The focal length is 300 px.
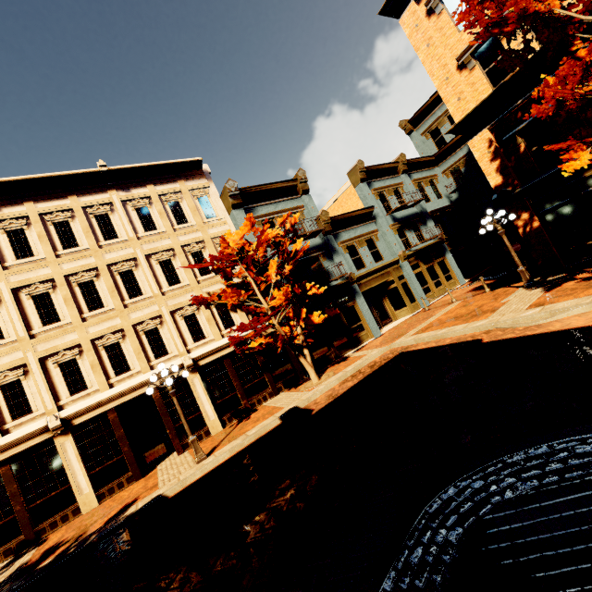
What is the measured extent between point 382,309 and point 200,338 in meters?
12.3

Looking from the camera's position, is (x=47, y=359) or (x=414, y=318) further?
(x=414, y=318)

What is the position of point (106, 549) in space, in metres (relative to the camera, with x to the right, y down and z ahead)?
(-4.70, 6.30, 7.35)

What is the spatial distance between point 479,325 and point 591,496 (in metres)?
8.12

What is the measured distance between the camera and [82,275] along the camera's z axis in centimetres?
1294

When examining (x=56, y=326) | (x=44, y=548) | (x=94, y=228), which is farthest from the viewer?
(x=94, y=228)

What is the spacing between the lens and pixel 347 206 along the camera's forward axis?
23406 mm

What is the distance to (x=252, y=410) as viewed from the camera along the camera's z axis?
47.0ft

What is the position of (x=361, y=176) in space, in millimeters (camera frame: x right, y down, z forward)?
(4695, -8625, 21312)

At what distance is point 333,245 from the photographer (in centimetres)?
1872

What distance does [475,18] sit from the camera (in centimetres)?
798

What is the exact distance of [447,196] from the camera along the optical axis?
26328 mm

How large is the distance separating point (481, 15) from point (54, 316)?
1756 cm

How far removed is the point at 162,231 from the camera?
49.2ft

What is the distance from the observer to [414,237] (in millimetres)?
22781

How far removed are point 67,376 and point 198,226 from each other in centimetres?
890

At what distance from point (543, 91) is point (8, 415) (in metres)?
19.5

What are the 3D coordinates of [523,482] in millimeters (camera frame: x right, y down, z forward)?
(2789, 2289, 3635)

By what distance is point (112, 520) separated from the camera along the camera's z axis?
8742mm

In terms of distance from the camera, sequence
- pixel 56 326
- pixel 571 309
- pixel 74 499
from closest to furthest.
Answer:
1. pixel 571 309
2. pixel 74 499
3. pixel 56 326

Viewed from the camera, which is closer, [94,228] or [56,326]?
[56,326]

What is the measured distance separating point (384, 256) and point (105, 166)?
16934 mm

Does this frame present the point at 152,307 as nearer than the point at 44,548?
No
